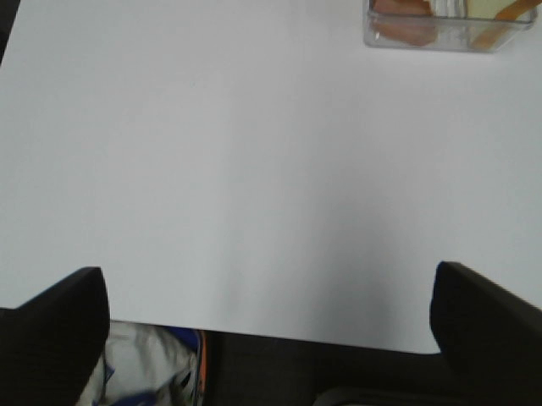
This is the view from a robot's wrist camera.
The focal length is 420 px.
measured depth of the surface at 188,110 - 364 millimeters
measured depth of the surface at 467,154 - 350 millimeters
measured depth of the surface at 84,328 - 106 millimeters
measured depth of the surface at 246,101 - 366 millimeters
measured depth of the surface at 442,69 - 374 millimeters
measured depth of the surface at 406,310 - 315 millimeters
